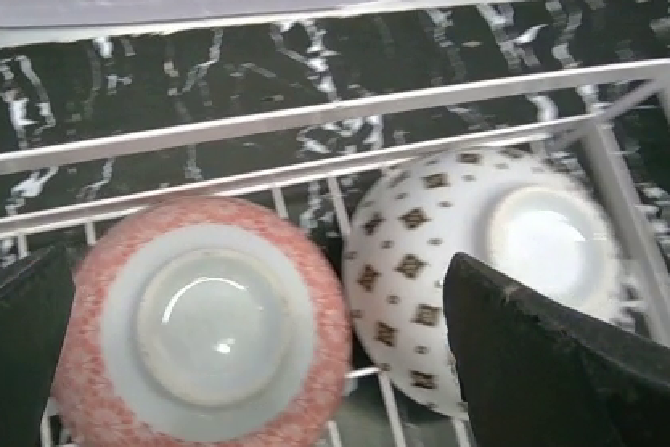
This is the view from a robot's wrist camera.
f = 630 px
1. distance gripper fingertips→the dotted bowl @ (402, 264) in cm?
10.2
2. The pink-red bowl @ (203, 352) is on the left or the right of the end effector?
left
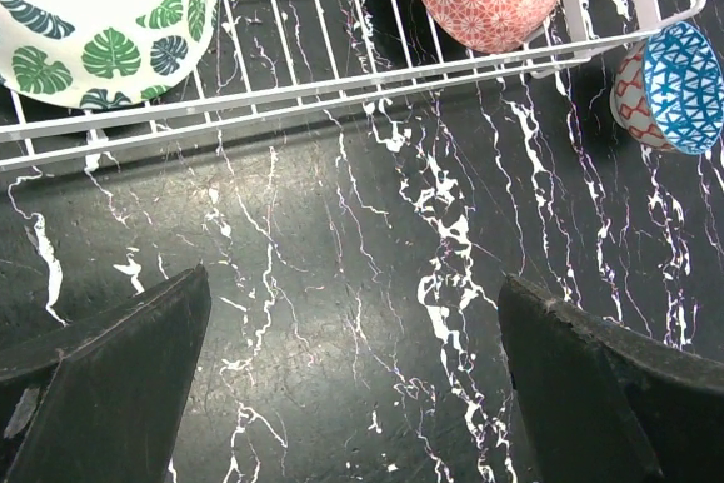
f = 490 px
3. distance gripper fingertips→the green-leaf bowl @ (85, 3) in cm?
14.8
